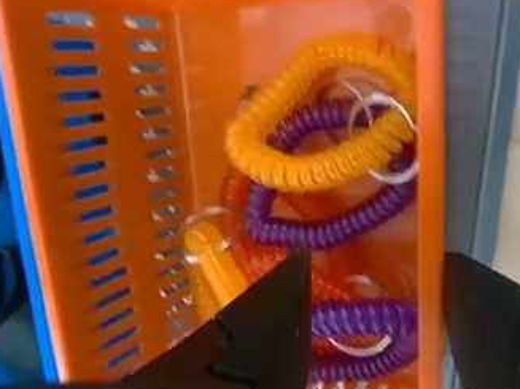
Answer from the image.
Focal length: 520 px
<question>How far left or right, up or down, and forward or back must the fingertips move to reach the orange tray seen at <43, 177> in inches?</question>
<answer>3.8 inches left, 0.2 inches up and 1.8 inches forward</answer>
